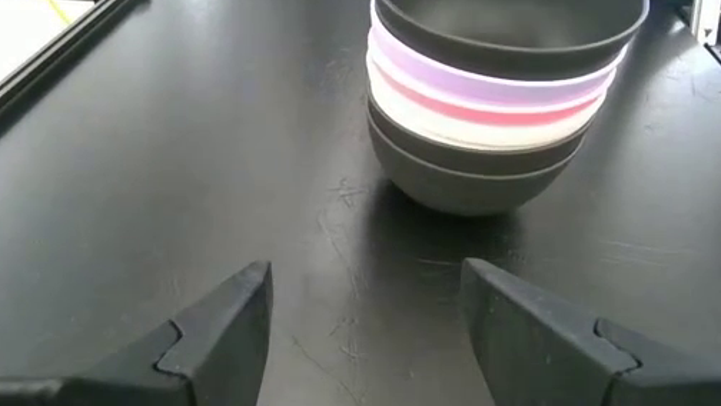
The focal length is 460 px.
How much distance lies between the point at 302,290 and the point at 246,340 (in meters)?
0.235

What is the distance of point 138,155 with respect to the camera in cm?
40.2

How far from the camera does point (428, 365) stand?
28.0 centimetres

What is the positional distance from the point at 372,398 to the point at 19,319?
9.16 inches

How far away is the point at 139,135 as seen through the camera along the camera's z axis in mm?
422

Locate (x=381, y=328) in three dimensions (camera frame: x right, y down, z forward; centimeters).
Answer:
(1.3, 7.9, 29.6)

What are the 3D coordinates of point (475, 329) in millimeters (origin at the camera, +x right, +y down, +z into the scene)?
(24, 27, 100)

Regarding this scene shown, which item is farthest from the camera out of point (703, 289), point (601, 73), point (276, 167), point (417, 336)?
point (276, 167)

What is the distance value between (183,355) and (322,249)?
27.6 cm

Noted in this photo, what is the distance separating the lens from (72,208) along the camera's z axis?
0.354 meters

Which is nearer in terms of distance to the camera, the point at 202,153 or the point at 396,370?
the point at 396,370

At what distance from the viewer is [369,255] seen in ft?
1.102

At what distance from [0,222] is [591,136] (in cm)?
50.9

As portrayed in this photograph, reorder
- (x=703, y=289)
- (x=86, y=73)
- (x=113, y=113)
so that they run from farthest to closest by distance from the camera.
(x=86, y=73) → (x=113, y=113) → (x=703, y=289)

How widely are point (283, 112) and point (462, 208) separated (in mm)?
220

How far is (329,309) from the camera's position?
30.3 cm

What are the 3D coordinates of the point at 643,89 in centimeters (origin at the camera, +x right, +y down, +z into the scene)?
(29.3, -11.8, 50.2)

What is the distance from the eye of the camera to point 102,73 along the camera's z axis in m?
0.494

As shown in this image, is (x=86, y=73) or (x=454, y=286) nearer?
(x=454, y=286)

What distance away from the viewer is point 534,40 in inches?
13.23

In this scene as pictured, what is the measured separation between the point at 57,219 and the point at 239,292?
0.338 metres

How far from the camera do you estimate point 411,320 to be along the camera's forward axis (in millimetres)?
300

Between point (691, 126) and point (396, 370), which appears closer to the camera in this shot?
point (396, 370)
